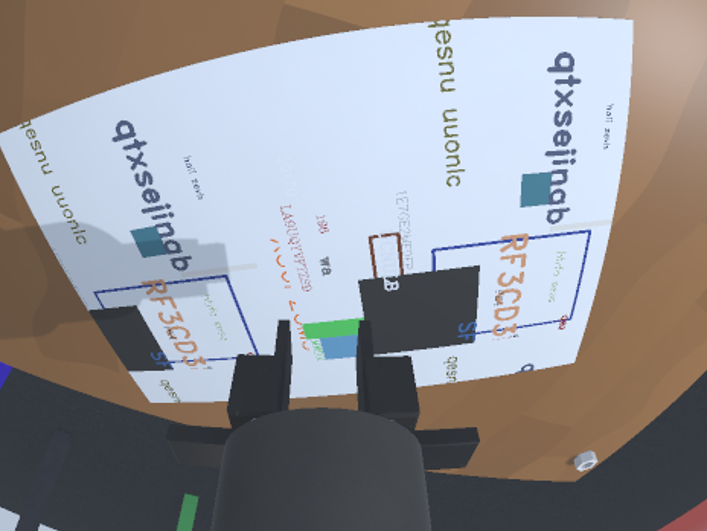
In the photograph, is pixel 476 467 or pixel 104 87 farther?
pixel 476 467

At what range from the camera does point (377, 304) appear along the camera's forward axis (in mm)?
231

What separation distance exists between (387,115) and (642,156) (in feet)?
0.417

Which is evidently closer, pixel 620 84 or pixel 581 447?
pixel 620 84

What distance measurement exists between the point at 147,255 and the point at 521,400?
10.23 inches

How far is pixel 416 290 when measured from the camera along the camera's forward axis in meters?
0.226

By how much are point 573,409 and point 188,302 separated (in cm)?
28.7

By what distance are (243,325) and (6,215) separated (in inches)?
5.90

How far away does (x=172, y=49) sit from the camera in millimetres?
149

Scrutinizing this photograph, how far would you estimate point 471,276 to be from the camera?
222mm

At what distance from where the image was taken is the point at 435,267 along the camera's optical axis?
21.8 cm

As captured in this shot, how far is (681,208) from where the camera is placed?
7.77 inches

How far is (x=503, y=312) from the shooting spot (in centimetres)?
23.7

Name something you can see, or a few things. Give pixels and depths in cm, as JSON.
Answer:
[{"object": "nut", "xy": [585, 460], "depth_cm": 34.5}]

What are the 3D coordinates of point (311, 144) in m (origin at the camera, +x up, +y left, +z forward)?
(0.050, 0.017, 0.177)

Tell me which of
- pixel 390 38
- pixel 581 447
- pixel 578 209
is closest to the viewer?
pixel 390 38

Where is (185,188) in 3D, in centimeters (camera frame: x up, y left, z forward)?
(3.5, 7.5, 18.7)

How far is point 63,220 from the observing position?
0.194 metres
